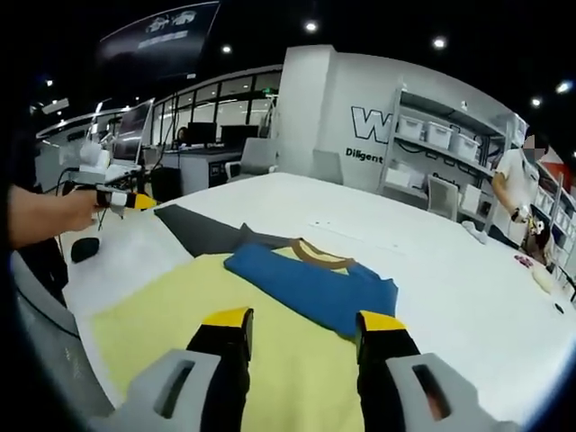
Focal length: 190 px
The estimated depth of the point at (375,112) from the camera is 6.8 ft.
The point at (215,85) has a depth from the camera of 10.3 ft.
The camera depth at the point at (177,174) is 6.5 ft.
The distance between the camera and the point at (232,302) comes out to 0.8 ft.
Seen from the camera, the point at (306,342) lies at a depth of 0.7 ft.
